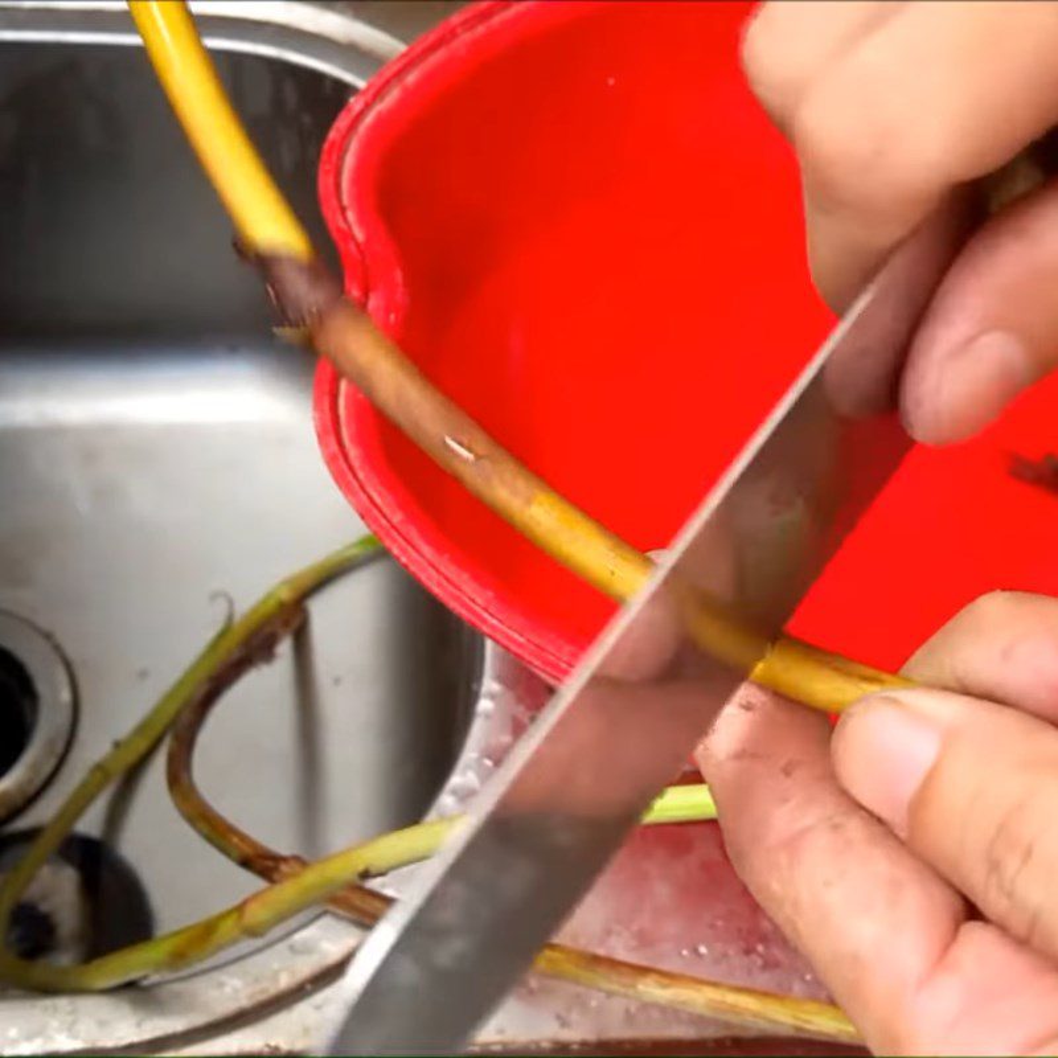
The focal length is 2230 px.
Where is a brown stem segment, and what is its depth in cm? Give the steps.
Position in the image: (548, 959)
Edge pixels: (172, 753), (854, 1038)
Apparent size = sqrt((854 - 172)^2 + (1038 - 753)^2) = 739 px
Real size ≈ 11.5 cm
Distance = focal length * real size / apparent size = 2230 * 11.5 / 739 = 34.7 cm
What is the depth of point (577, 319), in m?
0.427
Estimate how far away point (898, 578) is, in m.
0.417
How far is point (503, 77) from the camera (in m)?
0.391
